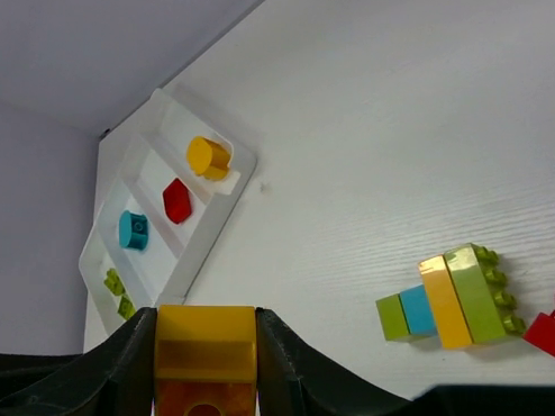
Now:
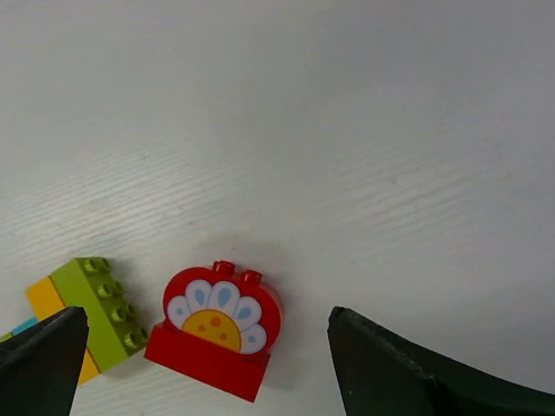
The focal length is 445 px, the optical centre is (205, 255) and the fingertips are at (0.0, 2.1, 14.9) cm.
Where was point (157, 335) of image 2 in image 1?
[543, 322]
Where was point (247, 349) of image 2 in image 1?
out of view
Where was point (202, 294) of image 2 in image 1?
out of view
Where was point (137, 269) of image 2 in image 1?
[525, 267]
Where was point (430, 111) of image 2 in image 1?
out of view
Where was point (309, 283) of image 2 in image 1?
out of view
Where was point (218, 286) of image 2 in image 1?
out of view
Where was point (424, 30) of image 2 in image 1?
out of view
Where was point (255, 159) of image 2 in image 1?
out of view
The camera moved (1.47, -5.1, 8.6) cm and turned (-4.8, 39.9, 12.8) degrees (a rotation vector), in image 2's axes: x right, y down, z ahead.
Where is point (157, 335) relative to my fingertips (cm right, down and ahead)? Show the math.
Same point in image 1: (543, 322)
Lens distortion: small
Without the rotation = (543, 322) rotated by (4.8, -39.9, -12.8) degrees = (187, 244)
Disparity in y = 244 - 335 = -91 px
Pixels from centre = 244 - 255 = -11 px
Depth = (focal length · move down - pixels from centre · move ahead) / disparity = (445 · (-5.1) - (-11) · 8.6) / (-91) = (-2269.5 - (-94.6)) / (-91) = -2174.9 / (-91) = 23.9 cm
Right of the camera = (x - centre x) · depth / focal length = (157 - 205) · 23.9 / 445 = -2.6 cm
Down from the camera = (y - centre y) · depth / focal length = (335 - 255) · 23.9 / 445 = 4.3 cm
Offset = (right, down, depth) - fingertips = (-2.6, 4.3, 23.9) - (0.0, 2.1, 14.9) = (-2.6, 2.2, 9.0) cm
Between the fingers? no
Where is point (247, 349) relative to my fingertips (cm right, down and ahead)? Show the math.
Same point in image 1: out of view, so can't triangulate
Depth by eye ≈ 22.5 cm
Right of the camera = (x - centre x) · depth / focal length = (247 - 205) · 22.5 / 445 = 2.1 cm
Down from the camera = (y - centre y) · depth / focal length = (349 - 255) · 22.5 / 445 = 4.8 cm
Offset = (right, down, depth) - fingertips = (2.1, 4.8, 22.5) - (0.0, 2.1, 14.9) = (2.1, 2.7, 7.6) cm
Between the fingers? no
